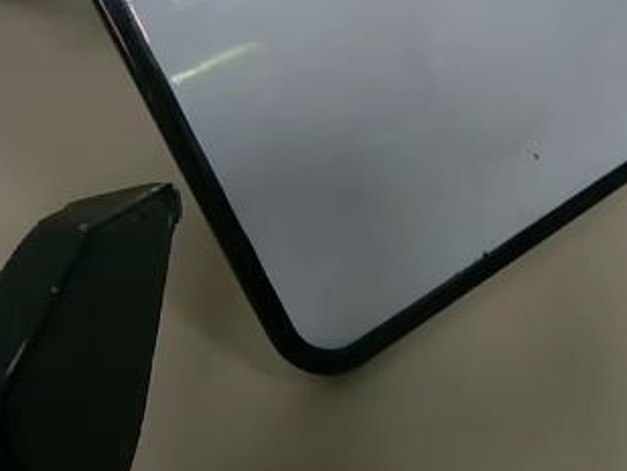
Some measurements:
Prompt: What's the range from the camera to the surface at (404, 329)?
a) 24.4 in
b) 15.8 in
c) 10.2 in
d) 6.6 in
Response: d) 6.6 in

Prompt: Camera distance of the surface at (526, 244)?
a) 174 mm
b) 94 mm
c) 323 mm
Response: a) 174 mm

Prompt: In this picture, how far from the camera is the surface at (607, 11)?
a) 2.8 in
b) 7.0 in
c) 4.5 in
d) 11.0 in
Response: b) 7.0 in

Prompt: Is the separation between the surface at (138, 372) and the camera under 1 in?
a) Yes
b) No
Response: b) No

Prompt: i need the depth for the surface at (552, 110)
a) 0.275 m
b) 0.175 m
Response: b) 0.175 m

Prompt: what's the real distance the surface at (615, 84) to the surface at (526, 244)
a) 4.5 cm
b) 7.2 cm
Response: a) 4.5 cm

